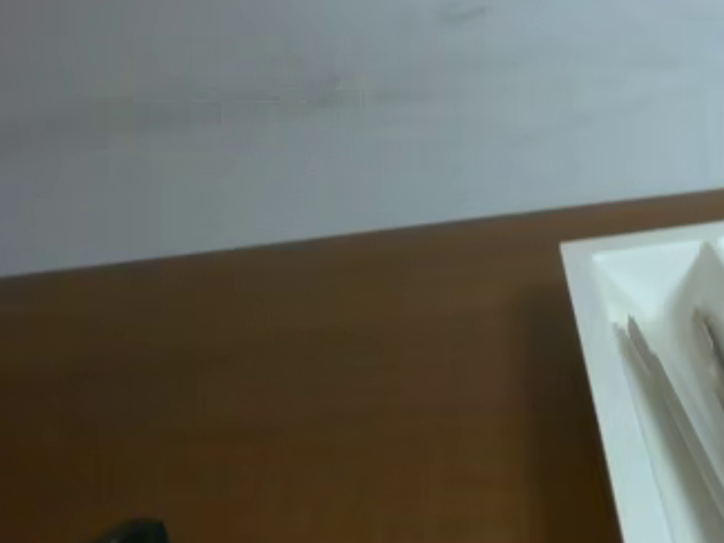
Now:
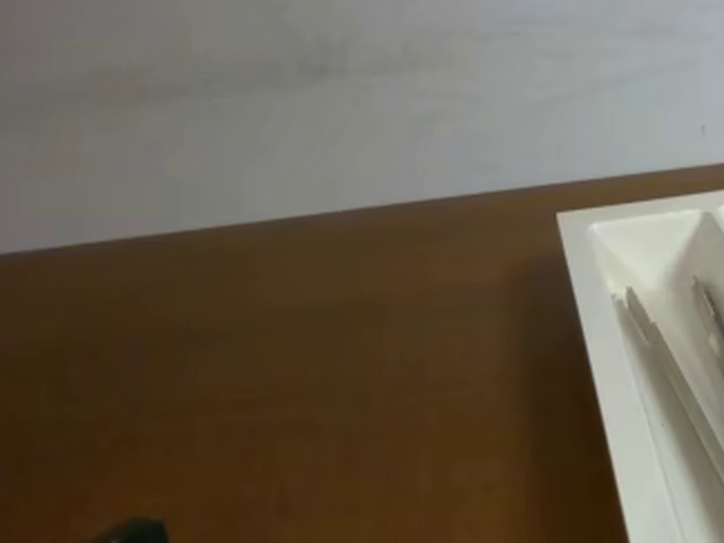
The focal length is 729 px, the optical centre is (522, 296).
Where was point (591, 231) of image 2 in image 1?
[593, 261]
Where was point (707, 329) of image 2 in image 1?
[706, 360]
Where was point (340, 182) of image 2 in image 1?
[346, 205]
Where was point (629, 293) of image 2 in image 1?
[630, 323]
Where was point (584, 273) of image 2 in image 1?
[586, 303]
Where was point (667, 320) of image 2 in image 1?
[667, 351]
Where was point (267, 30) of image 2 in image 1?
[275, 58]
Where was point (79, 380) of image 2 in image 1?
[89, 405]
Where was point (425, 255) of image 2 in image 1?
[429, 281]
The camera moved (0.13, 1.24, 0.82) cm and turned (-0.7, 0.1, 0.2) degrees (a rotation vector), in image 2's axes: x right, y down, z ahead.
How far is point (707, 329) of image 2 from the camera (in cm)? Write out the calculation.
In image 1: (706, 360)
Lens distortion: small
With the camera's turn undone = (706, 360) rotated by (0.7, -0.1, -0.2) degrees = (705, 350)
Disparity in y = 350 - 329 = 21 px
Pixels from centre = 350 - 296 = 54 px
Depth = (focal length * move down - pixels from centre * move ahead) / disparity = (729 * 1.24 - 54 * 0.82) / 21 = (903.96 - 44.28) / 21 = 859.68 / 21 = 40.9 cm
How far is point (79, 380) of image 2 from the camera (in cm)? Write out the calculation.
In image 1: (89, 405)
Lens distortion: small
With the camera's turn undone = (89, 405) rotated by (0.7, -0.1, -0.2) degrees = (88, 398)
Disparity in y = 398 - 380 = 18 px
Pixels from centre = 398 - 296 = 102 px
Depth = (focal length * move down - pixels from centre * move ahead) / disparity = (729 * 1.24 - 102 * 0.82) / 18 = (903.96 - 83.64) / 18 = 820.32 / 18 = 45.6 cm
